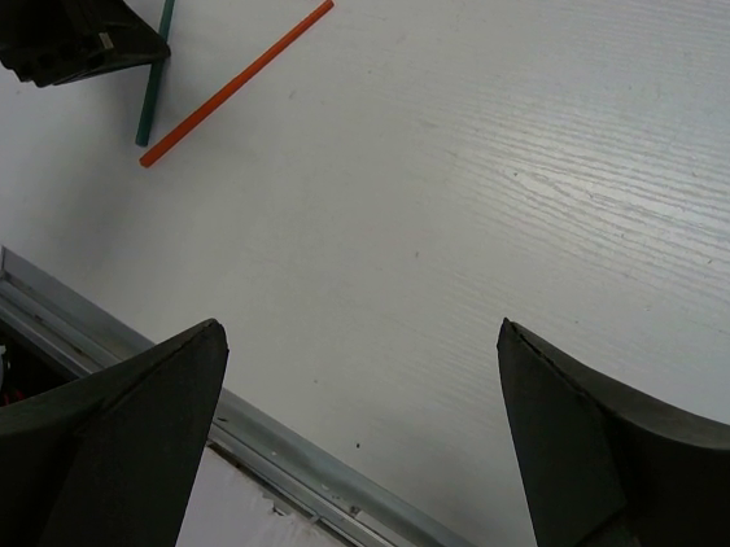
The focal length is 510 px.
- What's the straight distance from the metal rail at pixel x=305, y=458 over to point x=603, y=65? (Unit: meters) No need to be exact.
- 0.29m
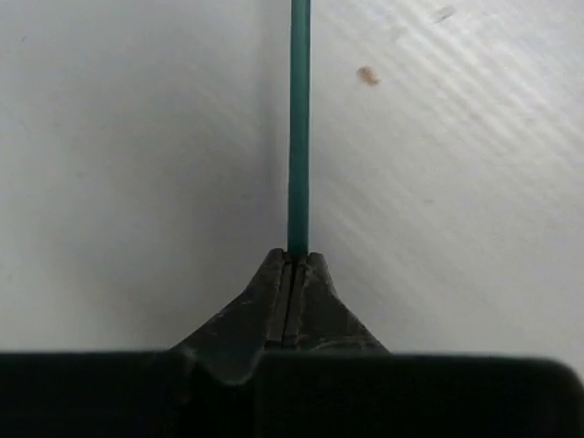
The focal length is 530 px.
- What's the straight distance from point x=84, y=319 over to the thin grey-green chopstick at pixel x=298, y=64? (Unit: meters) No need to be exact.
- 0.12m
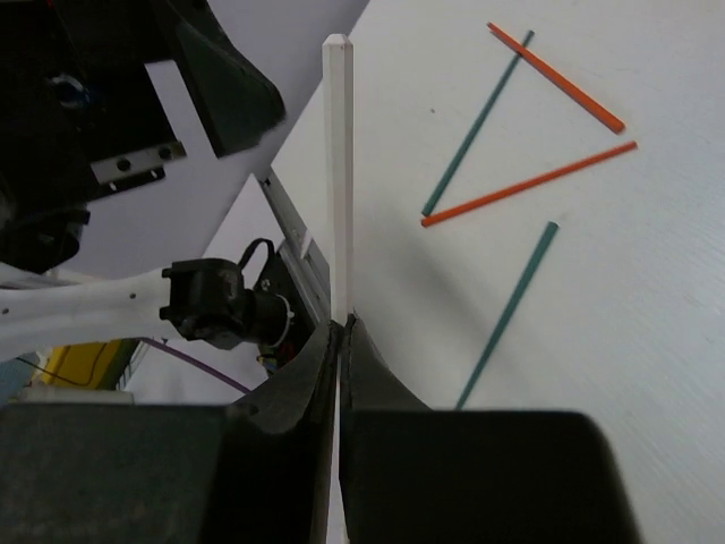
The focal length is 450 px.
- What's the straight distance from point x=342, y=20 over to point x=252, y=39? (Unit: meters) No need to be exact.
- 0.14m
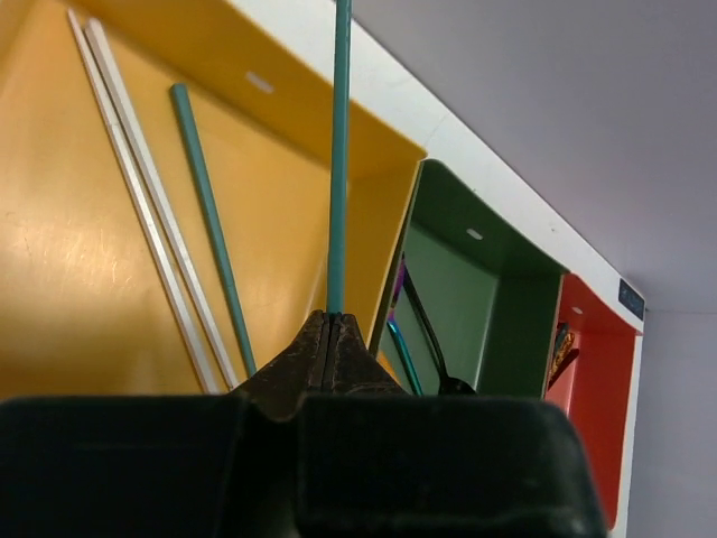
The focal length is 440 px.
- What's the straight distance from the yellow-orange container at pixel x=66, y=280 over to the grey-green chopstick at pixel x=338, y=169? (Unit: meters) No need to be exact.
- 0.13m
